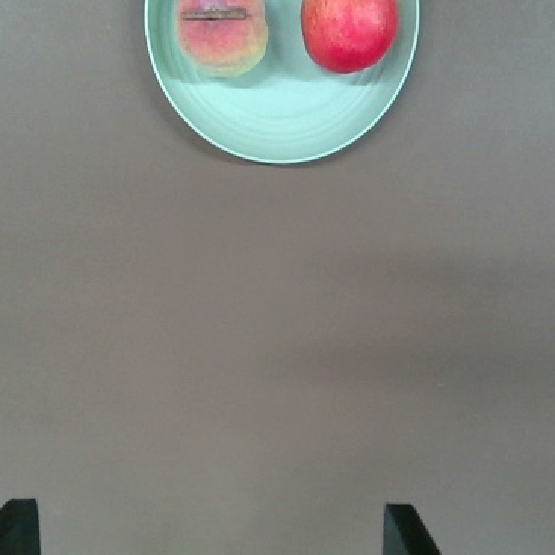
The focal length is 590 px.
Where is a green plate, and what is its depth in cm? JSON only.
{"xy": [286, 112], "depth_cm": 52.0}
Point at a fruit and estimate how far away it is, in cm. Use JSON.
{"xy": [350, 6], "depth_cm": 43.7}
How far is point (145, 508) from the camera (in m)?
0.65
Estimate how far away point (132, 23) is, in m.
0.50
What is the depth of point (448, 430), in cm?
62.7
